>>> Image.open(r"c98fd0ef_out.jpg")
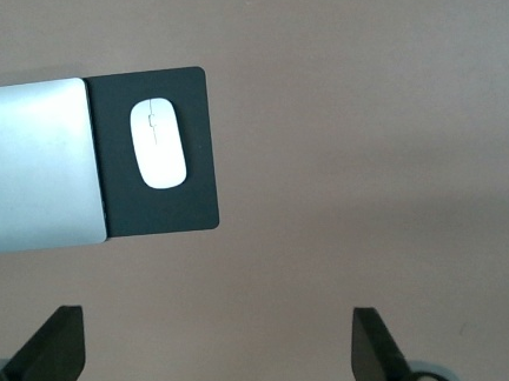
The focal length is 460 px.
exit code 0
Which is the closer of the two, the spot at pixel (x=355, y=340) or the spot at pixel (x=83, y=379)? The spot at pixel (x=355, y=340).
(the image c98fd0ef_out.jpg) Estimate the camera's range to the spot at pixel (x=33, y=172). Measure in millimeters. 573mm.
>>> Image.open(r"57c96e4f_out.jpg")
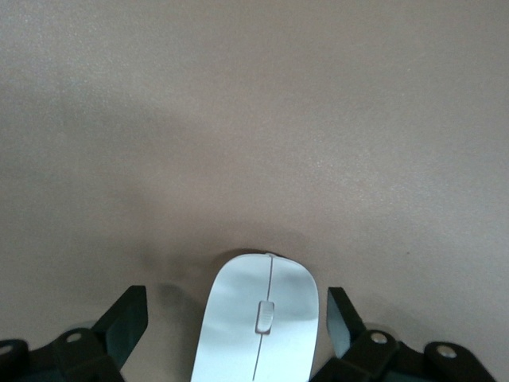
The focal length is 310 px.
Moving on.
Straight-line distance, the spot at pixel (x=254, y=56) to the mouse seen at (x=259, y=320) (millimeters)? 122mm.
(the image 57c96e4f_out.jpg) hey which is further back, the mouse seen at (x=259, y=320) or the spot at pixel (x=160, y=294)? The spot at pixel (x=160, y=294).
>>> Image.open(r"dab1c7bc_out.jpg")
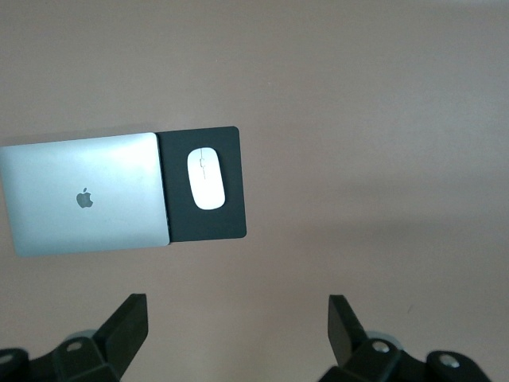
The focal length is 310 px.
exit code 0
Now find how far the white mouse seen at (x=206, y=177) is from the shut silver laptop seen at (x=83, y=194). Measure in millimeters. 235mm.
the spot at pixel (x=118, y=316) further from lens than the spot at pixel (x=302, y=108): No.
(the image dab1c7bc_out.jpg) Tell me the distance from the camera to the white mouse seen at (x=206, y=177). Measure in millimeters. 560mm.
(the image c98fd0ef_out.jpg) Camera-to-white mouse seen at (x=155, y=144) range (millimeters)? 563mm.
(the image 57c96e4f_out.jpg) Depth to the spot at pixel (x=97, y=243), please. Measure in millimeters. 149mm.
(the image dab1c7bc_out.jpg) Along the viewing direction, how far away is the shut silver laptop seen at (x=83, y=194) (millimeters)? 572mm.
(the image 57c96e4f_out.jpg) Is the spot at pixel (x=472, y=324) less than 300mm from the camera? Yes.
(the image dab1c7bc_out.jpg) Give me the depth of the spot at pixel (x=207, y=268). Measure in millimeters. 595mm.
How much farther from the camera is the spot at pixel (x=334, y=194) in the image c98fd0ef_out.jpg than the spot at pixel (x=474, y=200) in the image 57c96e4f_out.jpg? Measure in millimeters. 423mm.
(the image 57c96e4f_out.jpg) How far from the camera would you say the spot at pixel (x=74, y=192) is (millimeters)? 146mm.
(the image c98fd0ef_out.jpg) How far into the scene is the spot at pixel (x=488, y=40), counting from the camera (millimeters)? 556mm.
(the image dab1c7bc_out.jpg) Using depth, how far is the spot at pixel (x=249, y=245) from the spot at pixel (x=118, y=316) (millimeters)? 466mm.
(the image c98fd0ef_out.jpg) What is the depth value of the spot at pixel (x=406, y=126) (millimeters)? 574mm.
